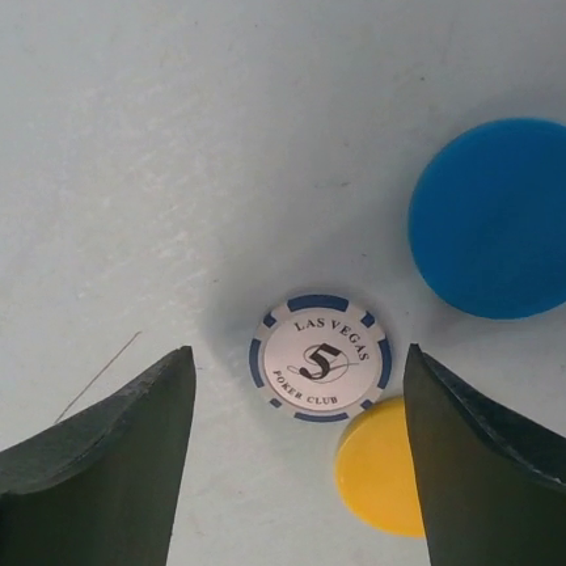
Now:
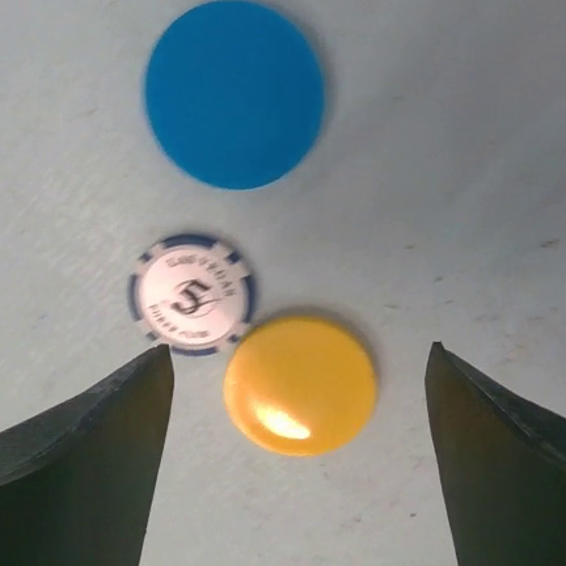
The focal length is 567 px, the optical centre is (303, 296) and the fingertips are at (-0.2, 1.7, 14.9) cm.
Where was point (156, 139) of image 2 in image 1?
[407, 235]
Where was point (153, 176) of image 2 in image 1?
[381, 264]
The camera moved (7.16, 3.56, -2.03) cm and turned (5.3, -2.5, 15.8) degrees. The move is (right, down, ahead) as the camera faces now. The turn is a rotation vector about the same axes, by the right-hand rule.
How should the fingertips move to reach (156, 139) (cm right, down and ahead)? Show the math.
Match in image 1: (407, 235)
Lens distortion: small
With the camera's turn undone = (407, 235) rotated by (-5.3, 2.5, -15.8) degrees = (418, 257)
Shift in x = 418 - 156 = 262 px
Pixels from centre = 418 - 303 = 115 px
Depth = (focal length × move right - pixels from centre × move ahead) / shift = (567 × 7.16 - 115 × (-2.03)) / 262 = (4059.72 - (-233.45)) / 262 = 4293.17 / 262 = 16.4 cm
Right of the camera = (x - centre x) × depth / focal length = (156 - 303) × 16.4 / 567 = -4.3 cm
Down from the camera = (y - centre y) × depth / focal length = (139 - 296) × 16.4 / 567 = -4.5 cm
Offset = (right, down, depth) - fingertips = (-4.3, -4.5, 16.4) - (-0.2, 1.7, 14.9) = (-4.1, -6.2, 1.5) cm
Between the fingers? no
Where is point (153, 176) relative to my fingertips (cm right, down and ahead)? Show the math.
Match in image 1: (381, 264)
Lens distortion: small
With the camera's turn undone = (381, 264) rotated by (-5.3, 2.5, -15.8) degrees = (401, 292)
Shift in x = 401 - 153 = 248 px
Pixels from centre = 401 - 303 = 98 px
Depth = (focal length × move right - pixels from centre × move ahead) / shift = (567 × 7.16 - 98 × (-2.03)) / 248 = (4059.72 - (-198.94)) / 248 = 4258.66 / 248 = 17.2 cm
Right of the camera = (x - centre x) × depth / focal length = (153 - 303) × 17.2 / 567 = -4.6 cm
Down from the camera = (y - centre y) × depth / focal length = (176 - 296) × 17.2 / 567 = -3.6 cm
Offset = (right, down, depth) - fingertips = (-4.6, -3.6, 17.2) - (-0.2, 1.7, 14.9) = (-4.4, -5.3, 2.3) cm
Between the fingers? no
